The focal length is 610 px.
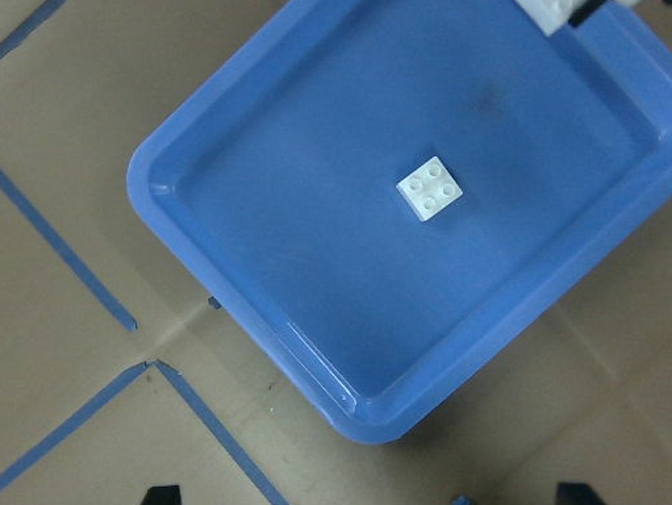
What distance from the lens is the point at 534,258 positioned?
0.45 metres

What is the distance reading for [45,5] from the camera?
0.45 meters

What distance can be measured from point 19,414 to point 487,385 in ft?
1.16

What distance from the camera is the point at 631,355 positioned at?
450mm

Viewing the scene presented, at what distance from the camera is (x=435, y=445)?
17.79 inches

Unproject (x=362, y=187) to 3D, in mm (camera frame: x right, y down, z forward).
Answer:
(19, -48, 450)

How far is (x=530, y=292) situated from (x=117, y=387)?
12.30 inches

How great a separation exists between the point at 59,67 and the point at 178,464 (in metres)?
0.31

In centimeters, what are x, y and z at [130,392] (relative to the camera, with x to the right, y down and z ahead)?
(-15.5, 10.6, 45.4)

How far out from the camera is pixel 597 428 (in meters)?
0.45

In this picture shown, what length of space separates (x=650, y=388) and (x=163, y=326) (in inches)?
14.34

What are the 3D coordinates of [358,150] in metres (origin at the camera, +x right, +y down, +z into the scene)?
(0.016, -0.075, 0.450)

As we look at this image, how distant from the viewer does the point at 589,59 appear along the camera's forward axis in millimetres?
446

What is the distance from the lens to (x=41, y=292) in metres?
0.45

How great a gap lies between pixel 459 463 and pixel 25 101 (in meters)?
0.42

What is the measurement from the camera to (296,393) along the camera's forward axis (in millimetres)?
452

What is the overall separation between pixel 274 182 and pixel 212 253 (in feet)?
0.23

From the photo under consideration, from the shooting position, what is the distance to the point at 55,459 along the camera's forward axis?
0.45 metres
